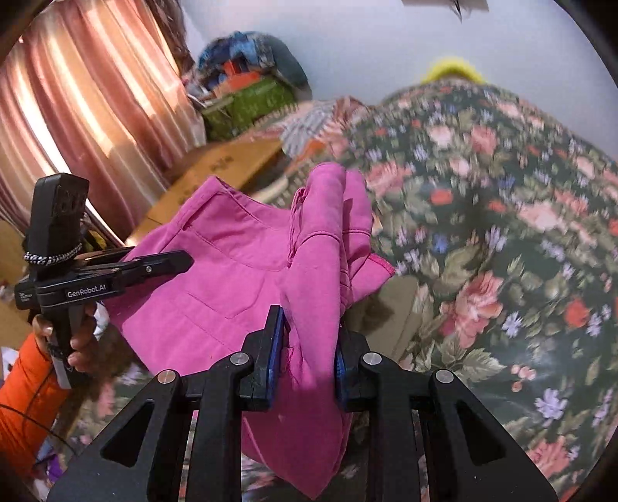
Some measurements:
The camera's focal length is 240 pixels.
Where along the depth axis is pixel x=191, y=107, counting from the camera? Around 48.7 inches.
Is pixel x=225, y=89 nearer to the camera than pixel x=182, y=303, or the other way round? pixel x=182, y=303
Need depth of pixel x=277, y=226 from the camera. The camera is 7.2 inches from pixel x=277, y=226.
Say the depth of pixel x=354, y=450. It's roughly 4.2 inches from the lens.
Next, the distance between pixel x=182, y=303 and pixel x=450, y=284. About 7.9 inches.
